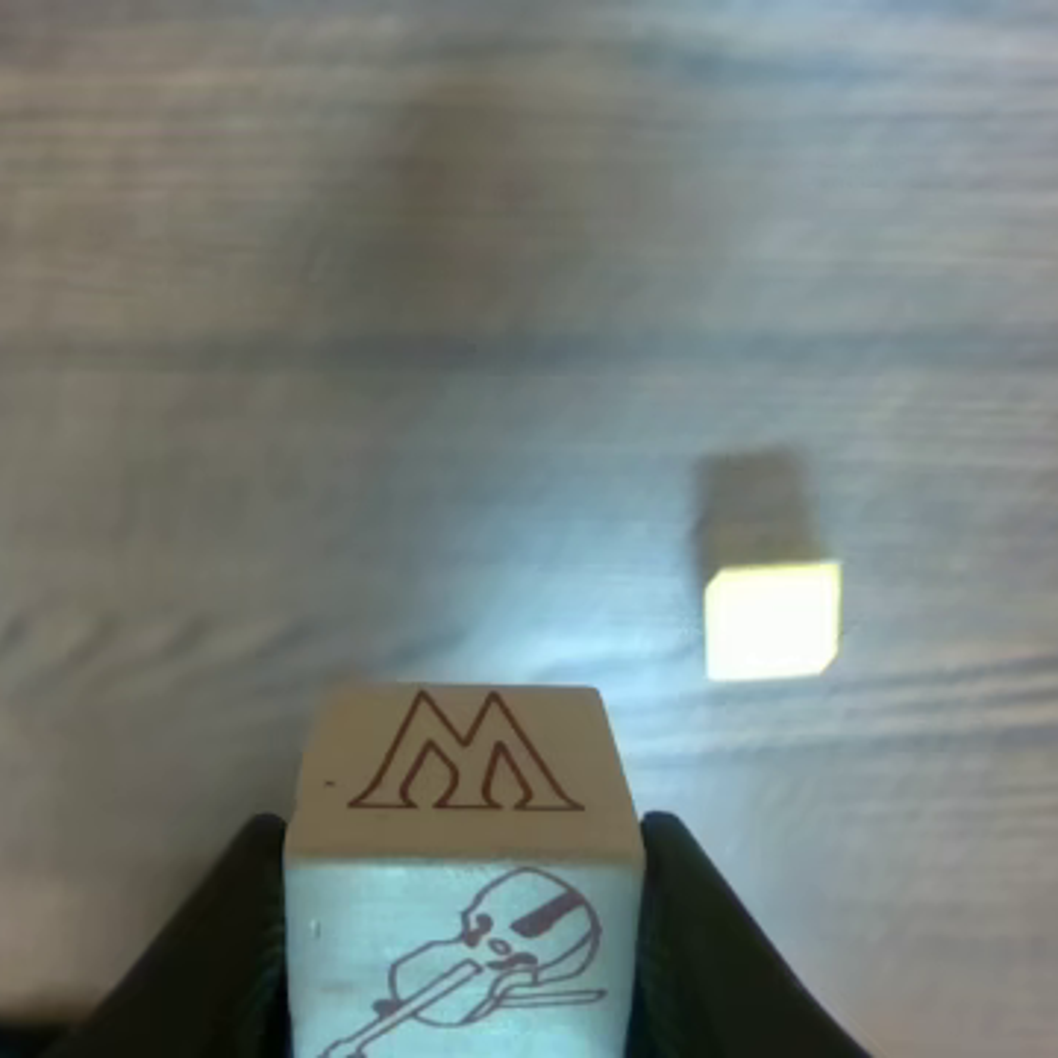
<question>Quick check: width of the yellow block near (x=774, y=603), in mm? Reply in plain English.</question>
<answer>From the image, the width of the yellow block near (x=774, y=603) is estimated at 32 millimeters.</answer>
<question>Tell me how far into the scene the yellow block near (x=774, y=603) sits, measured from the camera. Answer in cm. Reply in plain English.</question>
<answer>Looking through the camera, the yellow block near (x=774, y=603) is about 23.7 centimeters away.</answer>
